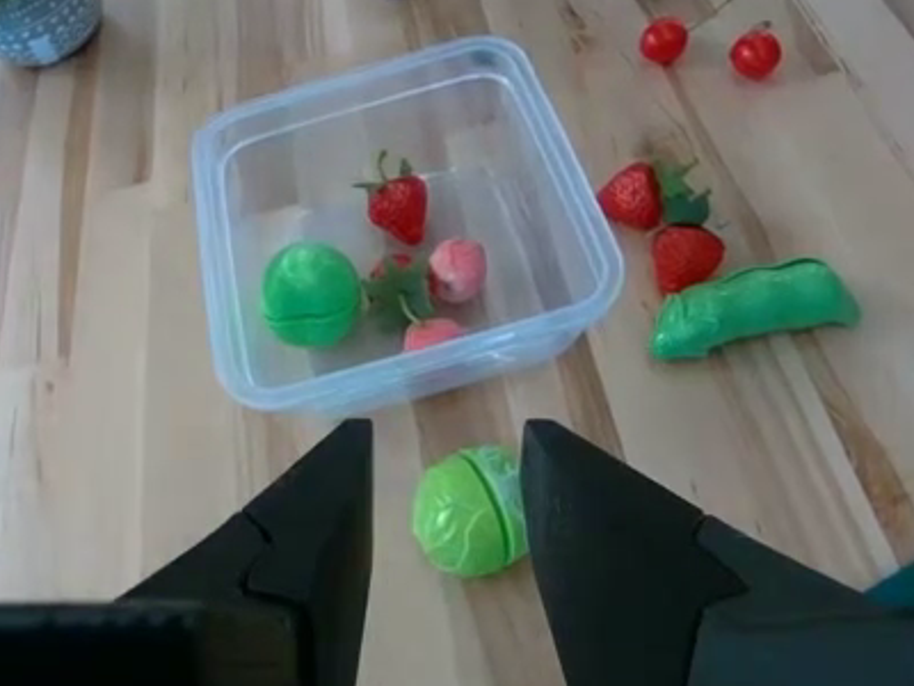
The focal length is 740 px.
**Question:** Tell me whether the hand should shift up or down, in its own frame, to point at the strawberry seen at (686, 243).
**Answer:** down

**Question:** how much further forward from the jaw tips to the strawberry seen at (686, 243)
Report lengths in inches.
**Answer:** 9.4in

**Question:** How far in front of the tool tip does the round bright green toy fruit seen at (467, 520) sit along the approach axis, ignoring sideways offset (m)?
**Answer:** 0.151m

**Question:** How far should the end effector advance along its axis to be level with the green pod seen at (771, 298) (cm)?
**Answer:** 21.1cm

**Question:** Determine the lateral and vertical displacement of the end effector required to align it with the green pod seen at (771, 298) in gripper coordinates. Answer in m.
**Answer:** right by 0.153m, down by 0.041m

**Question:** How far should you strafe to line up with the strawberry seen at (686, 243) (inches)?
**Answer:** right by 4.9in

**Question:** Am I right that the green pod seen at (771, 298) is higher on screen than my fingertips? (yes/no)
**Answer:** yes

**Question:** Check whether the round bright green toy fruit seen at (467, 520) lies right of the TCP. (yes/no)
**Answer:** yes

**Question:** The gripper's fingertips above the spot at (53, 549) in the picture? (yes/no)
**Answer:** yes

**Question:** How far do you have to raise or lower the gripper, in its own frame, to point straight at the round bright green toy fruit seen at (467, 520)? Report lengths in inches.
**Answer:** down by 4.5in

